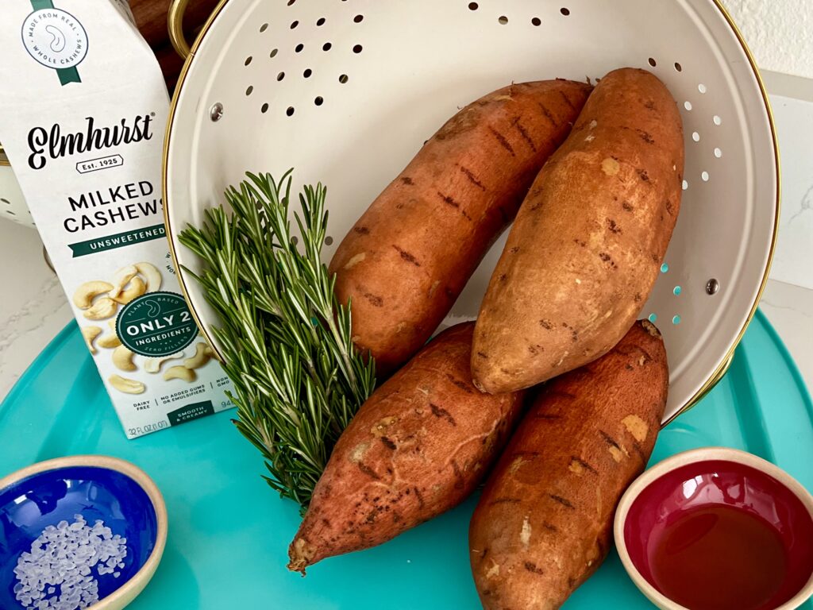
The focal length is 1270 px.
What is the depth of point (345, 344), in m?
0.630
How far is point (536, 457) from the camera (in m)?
0.601
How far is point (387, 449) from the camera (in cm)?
59.1
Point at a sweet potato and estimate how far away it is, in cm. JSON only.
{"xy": [583, 239], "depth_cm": 58.3}
